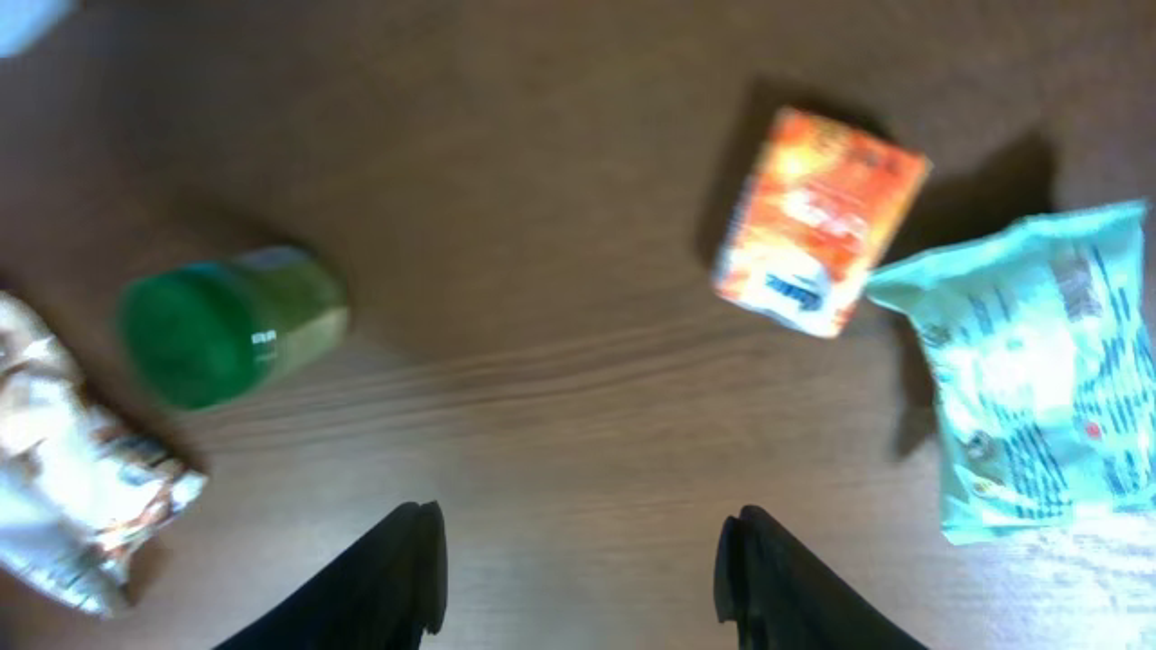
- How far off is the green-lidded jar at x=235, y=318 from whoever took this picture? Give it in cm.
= 26.7
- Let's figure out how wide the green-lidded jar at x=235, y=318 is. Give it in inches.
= 2.5
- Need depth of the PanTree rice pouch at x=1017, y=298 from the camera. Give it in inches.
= 8.3
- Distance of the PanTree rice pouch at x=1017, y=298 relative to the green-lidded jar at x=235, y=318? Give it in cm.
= 32.1
